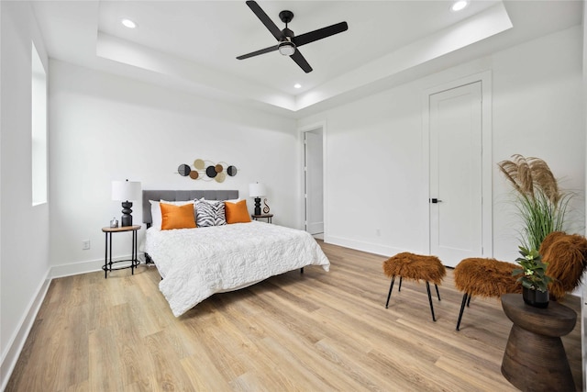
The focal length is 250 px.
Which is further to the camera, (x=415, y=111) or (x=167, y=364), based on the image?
(x=415, y=111)

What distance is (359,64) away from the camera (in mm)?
3803

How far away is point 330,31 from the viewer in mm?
2379

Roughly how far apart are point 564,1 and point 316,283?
11.5 ft

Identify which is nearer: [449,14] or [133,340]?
[133,340]

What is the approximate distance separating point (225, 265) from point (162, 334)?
26.9 inches

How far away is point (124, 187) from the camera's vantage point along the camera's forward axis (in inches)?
122

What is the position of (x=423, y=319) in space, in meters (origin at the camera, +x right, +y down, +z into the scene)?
(1.06, 1.01, 2.07)

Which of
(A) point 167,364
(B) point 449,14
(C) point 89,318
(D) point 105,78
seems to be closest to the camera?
(A) point 167,364

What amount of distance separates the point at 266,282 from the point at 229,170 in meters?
2.35

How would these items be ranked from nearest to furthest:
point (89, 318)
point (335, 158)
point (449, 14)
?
1. point (89, 318)
2. point (449, 14)
3. point (335, 158)

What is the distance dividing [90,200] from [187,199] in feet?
3.98

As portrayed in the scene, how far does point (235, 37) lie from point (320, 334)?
3.33m

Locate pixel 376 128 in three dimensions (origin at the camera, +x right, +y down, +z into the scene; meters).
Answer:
(1.38, -1.12, 4.21)

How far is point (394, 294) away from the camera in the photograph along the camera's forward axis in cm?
258

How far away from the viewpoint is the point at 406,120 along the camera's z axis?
3.82m

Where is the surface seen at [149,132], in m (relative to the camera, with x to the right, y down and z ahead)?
(-2.14, -0.94, 3.77)

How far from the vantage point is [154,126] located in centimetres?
381

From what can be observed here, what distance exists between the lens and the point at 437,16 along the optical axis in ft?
8.93

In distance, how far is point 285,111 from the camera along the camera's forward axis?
508 centimetres

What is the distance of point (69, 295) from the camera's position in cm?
255

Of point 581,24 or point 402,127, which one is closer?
point 581,24

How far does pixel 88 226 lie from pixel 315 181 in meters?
4.24
